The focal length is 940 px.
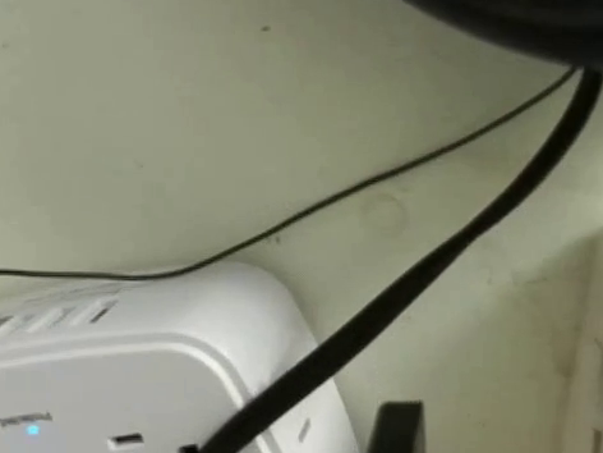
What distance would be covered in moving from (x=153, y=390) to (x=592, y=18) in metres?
0.116

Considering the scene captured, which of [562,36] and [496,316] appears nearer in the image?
[562,36]

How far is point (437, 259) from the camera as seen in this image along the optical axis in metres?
0.186

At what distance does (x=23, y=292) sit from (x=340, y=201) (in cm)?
8.6

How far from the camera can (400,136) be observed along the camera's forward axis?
0.210 m

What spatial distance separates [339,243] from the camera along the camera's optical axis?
0.732ft

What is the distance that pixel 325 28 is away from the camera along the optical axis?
20.6 centimetres

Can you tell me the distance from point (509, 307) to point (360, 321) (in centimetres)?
4.7

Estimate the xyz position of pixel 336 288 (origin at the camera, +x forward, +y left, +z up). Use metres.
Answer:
(0.228, -0.009, -0.015)

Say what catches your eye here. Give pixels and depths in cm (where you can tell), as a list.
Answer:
- white nightstand (67, 79): 22.7 cm
- dark cable (387, 303)

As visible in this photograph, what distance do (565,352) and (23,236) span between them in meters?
0.133

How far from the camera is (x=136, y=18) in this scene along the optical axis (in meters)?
0.218

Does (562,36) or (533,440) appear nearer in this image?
(562,36)

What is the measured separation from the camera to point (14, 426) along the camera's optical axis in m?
0.215

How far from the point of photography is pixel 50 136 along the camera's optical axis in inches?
9.20

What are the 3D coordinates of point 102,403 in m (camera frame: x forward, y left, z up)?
(0.207, 0.040, -0.037)

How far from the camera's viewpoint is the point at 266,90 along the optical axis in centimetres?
21.5
